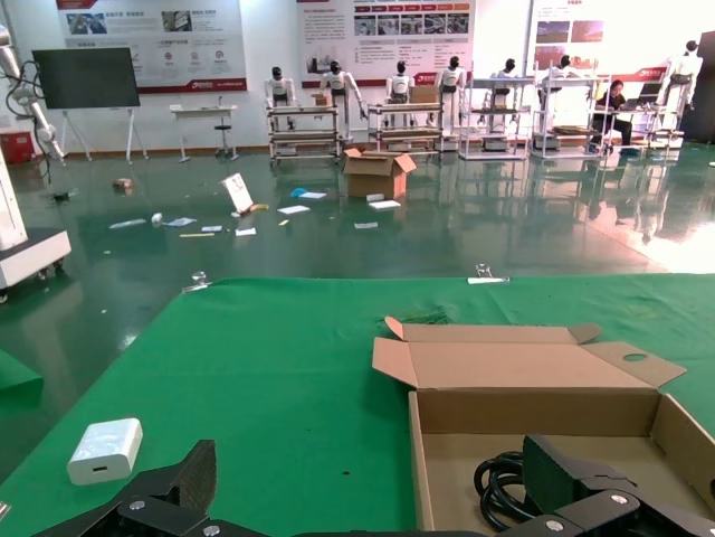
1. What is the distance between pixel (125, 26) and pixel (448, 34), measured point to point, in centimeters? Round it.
Approximately 385 cm.
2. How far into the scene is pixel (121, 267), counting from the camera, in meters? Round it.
Approximately 2.70 m.
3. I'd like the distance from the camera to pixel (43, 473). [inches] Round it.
Approximately 17 in.
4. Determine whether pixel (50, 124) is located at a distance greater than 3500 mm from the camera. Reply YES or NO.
YES.
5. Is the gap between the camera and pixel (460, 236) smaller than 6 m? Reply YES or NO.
YES.
